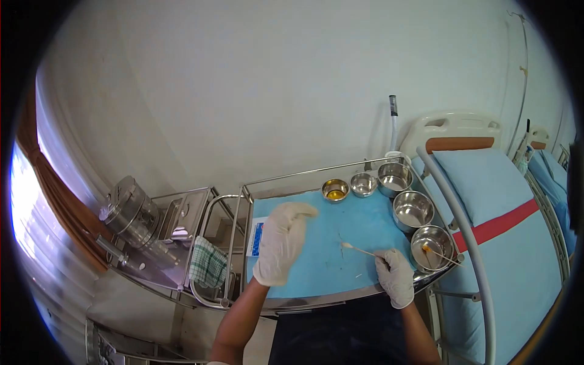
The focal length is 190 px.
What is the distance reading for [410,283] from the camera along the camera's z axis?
32.1cm

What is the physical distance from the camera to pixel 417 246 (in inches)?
15.40

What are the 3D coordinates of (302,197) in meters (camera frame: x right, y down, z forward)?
(0.014, 0.039, 0.586)

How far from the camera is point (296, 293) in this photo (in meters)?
0.384

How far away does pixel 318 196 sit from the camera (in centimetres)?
57.8

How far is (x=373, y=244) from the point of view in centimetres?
42.7

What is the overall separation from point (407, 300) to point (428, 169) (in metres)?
0.486

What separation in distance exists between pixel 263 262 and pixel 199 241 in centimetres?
33.8

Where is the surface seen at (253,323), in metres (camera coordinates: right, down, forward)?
(-0.085, 0.265, 0.279)

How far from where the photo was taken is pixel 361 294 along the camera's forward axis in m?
0.365

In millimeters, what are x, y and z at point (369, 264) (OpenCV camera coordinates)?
(176, 195, 405)

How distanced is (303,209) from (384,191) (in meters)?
0.333

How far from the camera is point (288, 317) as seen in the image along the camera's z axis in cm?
55.1

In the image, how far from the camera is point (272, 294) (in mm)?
385

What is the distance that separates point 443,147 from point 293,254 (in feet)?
3.066

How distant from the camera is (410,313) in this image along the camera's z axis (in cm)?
27.1

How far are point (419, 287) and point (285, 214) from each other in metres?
0.612
